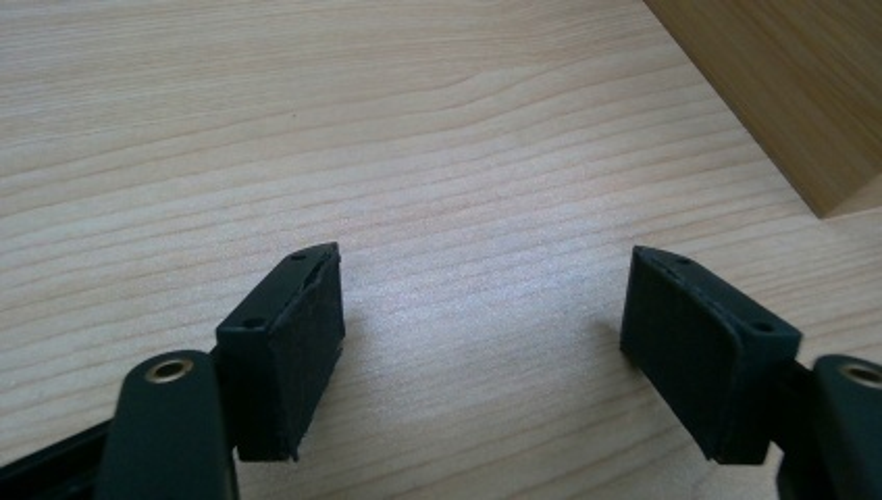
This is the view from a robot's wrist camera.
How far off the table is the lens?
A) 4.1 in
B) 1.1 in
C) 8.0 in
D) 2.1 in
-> A
